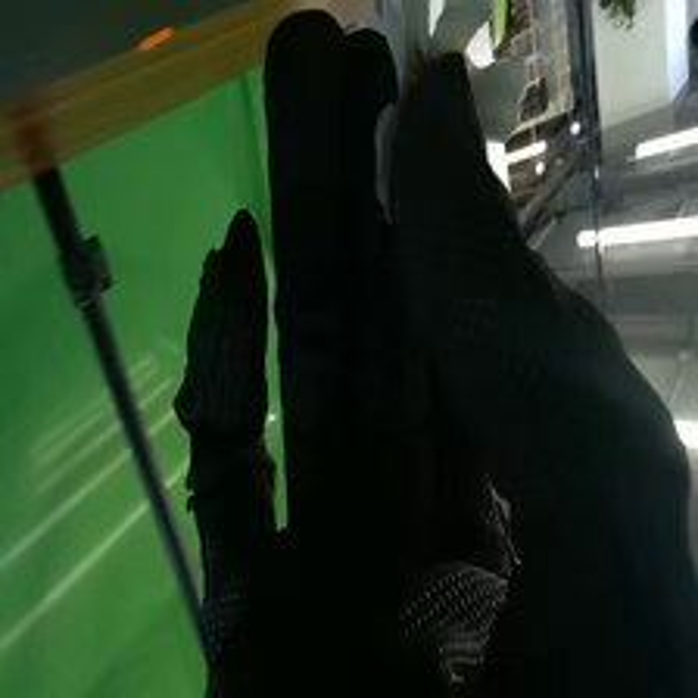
What distance is the surface at 157,587 from the camera at? Measure in cm. A rough figure will do. Answer in JSON.
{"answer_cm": 124}
What distance is the surface at 48,518 from the camera at? Measure in cm. A rough figure will do. Answer in JSON.
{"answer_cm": 104}
What distance is the surface at 51,493 from the camera at? Measure in cm. A rough figure will do. Answer in JSON.
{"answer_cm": 105}
What distance is the surface at 91,556 from the camera at? Measure in cm. A rough figure will do. Answer in JSON.
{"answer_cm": 111}
What distance is the surface at 169,618 from the camera at? Measure in cm. A rough figure will do. Answer in JSON.
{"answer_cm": 127}
